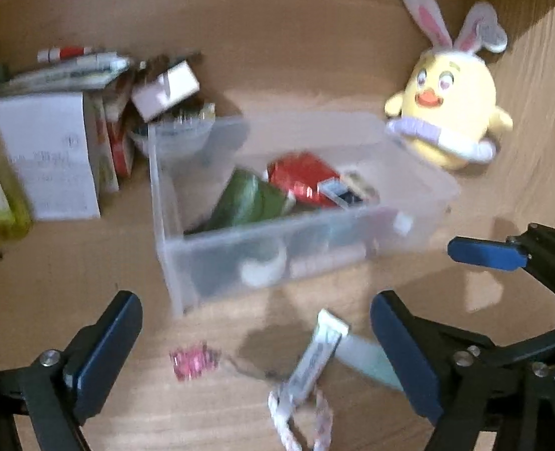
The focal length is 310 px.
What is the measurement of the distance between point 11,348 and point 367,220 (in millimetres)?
298

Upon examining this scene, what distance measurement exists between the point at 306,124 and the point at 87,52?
0.279m

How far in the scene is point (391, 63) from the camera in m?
0.413

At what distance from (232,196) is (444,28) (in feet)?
1.359

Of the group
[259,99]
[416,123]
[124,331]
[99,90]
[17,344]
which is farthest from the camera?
[259,99]

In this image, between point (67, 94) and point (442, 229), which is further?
point (442, 229)

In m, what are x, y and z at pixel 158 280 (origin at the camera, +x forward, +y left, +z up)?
(0.235, 0.097, -0.046)

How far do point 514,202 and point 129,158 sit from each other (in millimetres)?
535

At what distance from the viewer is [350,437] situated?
0.158 metres

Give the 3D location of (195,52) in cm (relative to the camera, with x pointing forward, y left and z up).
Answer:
(33.4, 10.1, 21.9)

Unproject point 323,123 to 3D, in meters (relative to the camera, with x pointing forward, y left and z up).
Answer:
(0.331, -0.053, 0.115)

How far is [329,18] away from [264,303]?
36.7 cm

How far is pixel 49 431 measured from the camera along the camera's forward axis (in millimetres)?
41

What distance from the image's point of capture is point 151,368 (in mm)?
180

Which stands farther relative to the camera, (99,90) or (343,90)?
(343,90)

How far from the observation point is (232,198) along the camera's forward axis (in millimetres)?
195

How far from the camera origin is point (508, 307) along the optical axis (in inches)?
9.37

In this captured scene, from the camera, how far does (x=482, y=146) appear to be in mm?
329

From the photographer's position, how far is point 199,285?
199 millimetres

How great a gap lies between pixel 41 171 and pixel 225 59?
10.31 inches

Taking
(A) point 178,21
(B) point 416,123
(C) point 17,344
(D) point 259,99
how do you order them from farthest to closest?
1. (D) point 259,99
2. (B) point 416,123
3. (A) point 178,21
4. (C) point 17,344

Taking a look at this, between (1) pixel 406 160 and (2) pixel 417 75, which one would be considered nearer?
(1) pixel 406 160

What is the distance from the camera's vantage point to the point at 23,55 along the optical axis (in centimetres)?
24.6
